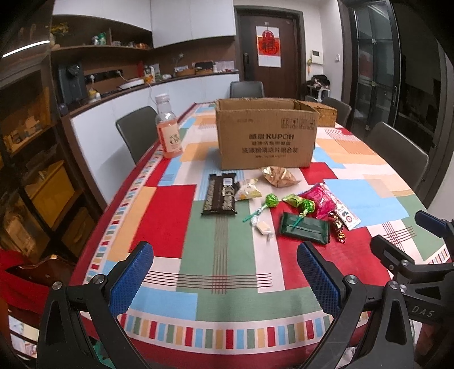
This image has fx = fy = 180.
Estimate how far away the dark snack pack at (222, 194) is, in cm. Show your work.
Real size ≈ 5.5 cm
Endpoints: (206, 194), (234, 194)
Size in the image = 234 - 206 = 28 px
Distance = focal length * real size / size in the image = 180 * 5.5 / 28 = 35.4 cm
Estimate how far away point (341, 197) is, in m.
0.33
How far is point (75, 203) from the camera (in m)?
0.85
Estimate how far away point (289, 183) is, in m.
0.36
